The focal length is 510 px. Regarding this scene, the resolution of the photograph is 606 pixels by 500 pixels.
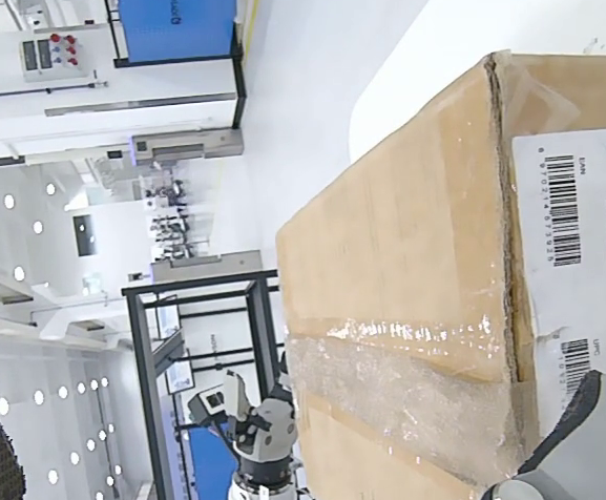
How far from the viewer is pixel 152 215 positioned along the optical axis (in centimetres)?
579.9

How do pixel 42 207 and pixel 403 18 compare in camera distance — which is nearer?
pixel 403 18

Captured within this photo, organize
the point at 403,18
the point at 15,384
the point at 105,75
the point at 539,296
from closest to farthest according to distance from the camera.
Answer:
1. the point at 539,296
2. the point at 403,18
3. the point at 105,75
4. the point at 15,384

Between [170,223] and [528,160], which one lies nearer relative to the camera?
[528,160]

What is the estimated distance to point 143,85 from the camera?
4457 mm

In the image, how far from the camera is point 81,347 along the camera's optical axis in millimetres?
6320

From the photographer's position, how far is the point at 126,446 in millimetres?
5950

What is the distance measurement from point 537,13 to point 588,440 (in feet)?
1.151

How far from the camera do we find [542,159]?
0.435 feet

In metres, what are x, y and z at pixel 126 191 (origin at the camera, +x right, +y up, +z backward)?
(-2.050, 0.640, -5.812)

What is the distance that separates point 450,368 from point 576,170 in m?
0.065

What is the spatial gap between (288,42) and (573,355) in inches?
149.88

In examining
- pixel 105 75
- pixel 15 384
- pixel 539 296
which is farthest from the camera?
pixel 15 384

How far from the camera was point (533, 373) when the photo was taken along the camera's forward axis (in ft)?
0.428

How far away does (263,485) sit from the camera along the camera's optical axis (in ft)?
1.687

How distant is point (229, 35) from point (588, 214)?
180.51 inches

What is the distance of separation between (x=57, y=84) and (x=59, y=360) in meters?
3.541

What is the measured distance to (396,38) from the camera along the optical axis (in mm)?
2111

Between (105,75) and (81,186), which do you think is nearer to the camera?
(105,75)

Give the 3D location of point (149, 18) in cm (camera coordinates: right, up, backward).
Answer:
(-117.7, 170.2, -404.4)

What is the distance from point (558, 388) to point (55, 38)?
192.10 inches

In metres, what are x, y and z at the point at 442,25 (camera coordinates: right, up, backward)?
(0.116, 0.191, -0.476)

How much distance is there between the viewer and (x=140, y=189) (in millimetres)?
5793
